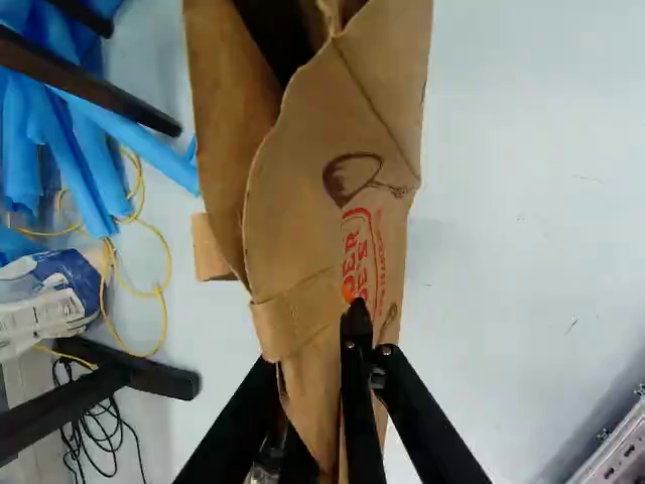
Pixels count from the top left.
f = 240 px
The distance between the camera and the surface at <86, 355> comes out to 69.2 centimetres.
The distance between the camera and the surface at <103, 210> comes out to 64.0 centimetres.
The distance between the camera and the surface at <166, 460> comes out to 70.7 centimetres.
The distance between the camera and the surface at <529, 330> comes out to 44.6 centimetres.
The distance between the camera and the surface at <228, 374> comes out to 62.4 centimetres.
